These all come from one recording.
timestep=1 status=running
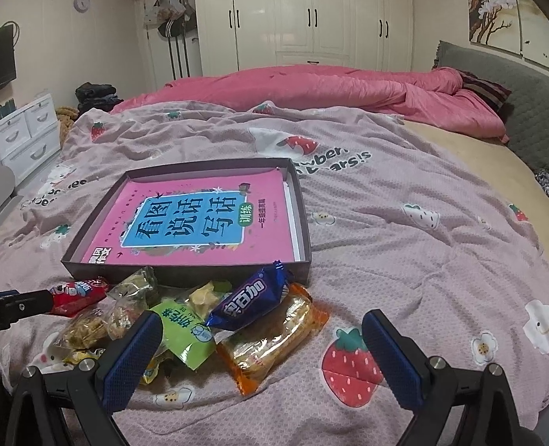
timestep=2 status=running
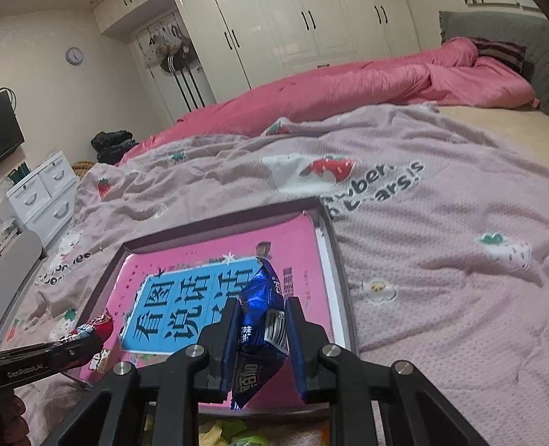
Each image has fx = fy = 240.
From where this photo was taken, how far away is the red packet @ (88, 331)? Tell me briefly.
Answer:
15.8 centimeters, roughly.
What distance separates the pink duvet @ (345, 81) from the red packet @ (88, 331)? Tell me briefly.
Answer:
Just about 80.4 centimeters.
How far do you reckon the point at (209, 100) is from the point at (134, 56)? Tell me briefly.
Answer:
I get 134.2 centimeters.
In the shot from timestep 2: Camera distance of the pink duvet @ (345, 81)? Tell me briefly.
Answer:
The camera is 62.1 centimeters from the pink duvet @ (345, 81).
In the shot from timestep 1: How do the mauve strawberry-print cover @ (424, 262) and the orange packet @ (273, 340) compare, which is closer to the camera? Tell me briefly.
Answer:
That would be the orange packet.
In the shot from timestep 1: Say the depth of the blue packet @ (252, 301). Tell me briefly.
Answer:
About 15.8 centimeters.
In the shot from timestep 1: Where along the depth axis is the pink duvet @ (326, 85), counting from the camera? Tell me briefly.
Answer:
The depth is 72.9 centimeters.
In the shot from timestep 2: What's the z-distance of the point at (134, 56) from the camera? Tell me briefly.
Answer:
It's roughly 229.1 centimeters from the lens.
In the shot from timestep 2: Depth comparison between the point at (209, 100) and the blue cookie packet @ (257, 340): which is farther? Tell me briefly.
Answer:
The point at (209, 100) sits farther back.
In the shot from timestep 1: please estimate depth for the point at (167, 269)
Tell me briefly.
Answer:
Looks like 21.3 centimeters.
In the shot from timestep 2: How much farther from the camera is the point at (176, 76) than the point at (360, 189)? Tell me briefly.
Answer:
It's 229.7 centimeters deeper.
